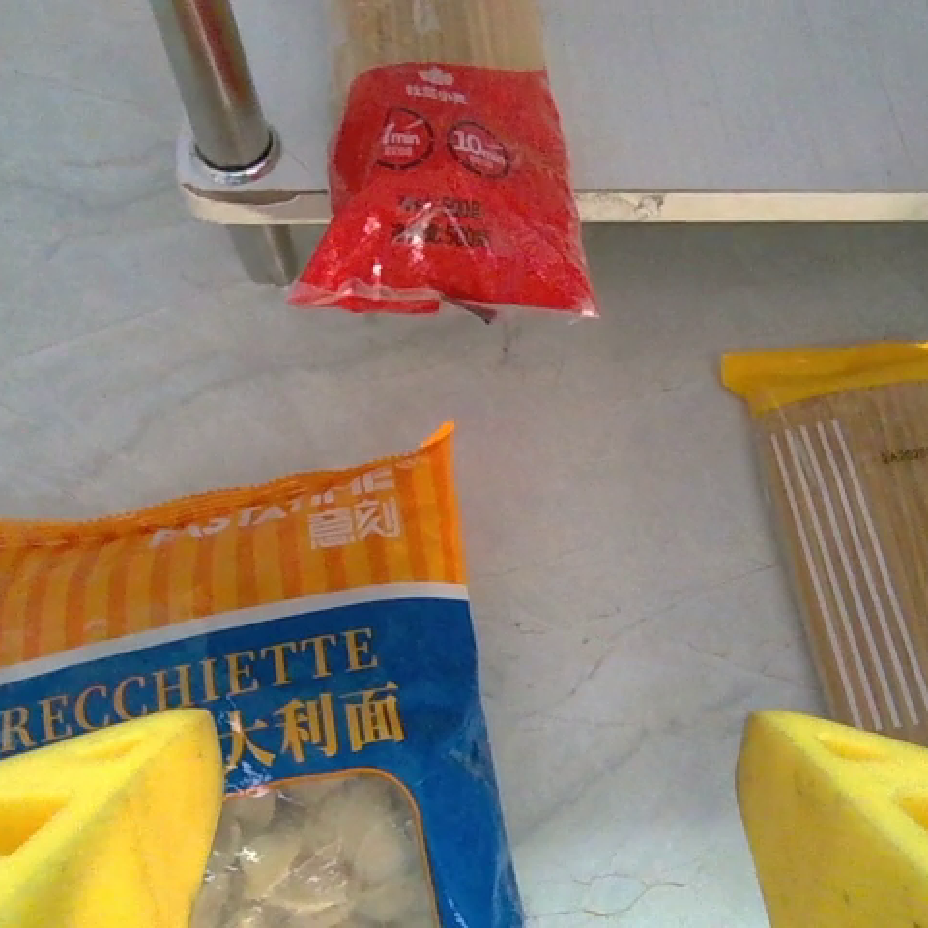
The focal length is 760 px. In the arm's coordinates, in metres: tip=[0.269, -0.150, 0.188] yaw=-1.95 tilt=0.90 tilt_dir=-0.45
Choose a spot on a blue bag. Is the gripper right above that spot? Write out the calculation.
Blue bag: at (256, 718)
Where the gripper would land: (439, 794)
Offset right in the picture ≈ -0.048 m
Offset up in the picture ≈ 0.018 m
Picture right, in the arm's axes = (cos(yaw), sin(yaw)) = (cos(-1.95), sin(-1.95)) = (-0.370, -0.929)
Picture up, in the arm's axes = (-sin(yaw), cos(yaw)) = (0.929, -0.370)
Move = offset right · picture right + offset up · picture up = -0.048 · (-0.370, -0.929) + 0.018 · (0.929, -0.370) = (0.034, 0.038) m
Goal = tip + move = (0.269, -0.150) + (0.034, 0.038) = (0.303, -0.112) m
Distance to move = √(0.034² + 0.038²) = 0.051 m
Lined up (within 0.02 m)? 0.051 ≥ 0.02, so no
